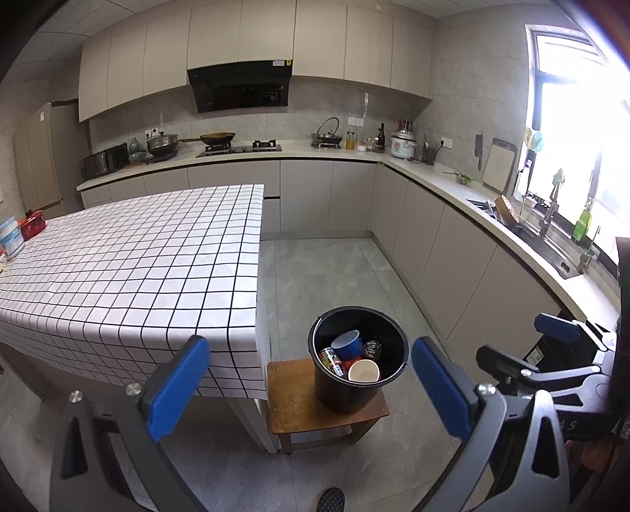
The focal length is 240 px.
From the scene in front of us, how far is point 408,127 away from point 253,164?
156.0 centimetres

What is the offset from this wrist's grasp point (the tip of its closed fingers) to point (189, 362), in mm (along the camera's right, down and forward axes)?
(-54, 8, -36)

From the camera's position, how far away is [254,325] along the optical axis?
31.0cm

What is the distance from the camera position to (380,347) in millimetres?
641

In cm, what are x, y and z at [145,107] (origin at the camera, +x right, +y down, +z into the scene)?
(-161.5, -160.4, 158.1)

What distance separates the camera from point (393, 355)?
1.947ft

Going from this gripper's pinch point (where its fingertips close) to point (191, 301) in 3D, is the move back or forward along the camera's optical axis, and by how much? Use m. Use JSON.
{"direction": "forward", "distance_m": 0.207}

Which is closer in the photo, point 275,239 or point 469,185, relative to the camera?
point 469,185

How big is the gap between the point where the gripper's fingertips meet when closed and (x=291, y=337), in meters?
1.25

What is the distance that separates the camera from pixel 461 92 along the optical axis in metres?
1.28

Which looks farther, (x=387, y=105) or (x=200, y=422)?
(x=387, y=105)

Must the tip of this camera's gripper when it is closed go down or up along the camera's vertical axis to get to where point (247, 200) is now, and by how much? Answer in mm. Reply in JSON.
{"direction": "up", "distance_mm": 237}

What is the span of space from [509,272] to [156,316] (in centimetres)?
117.0

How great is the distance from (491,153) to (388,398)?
1.72 meters

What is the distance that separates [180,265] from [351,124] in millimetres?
2324

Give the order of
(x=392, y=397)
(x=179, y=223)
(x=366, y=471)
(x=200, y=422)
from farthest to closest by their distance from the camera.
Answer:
(x=392, y=397) → (x=200, y=422) → (x=366, y=471) → (x=179, y=223)

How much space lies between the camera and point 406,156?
1877 mm

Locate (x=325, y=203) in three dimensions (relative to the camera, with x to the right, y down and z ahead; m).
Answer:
(0.145, -0.563, 2.018)

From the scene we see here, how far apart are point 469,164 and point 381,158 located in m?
0.75

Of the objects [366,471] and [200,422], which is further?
[200,422]

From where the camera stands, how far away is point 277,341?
1.30 metres

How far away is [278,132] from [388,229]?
1.39 metres

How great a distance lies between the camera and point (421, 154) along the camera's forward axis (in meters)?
1.95

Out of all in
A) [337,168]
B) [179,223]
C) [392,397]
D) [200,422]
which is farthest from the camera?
[337,168]

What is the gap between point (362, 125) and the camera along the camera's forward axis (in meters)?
2.11

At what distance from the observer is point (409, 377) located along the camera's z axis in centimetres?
113.5

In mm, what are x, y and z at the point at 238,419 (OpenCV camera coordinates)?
(-330, 710, 942)
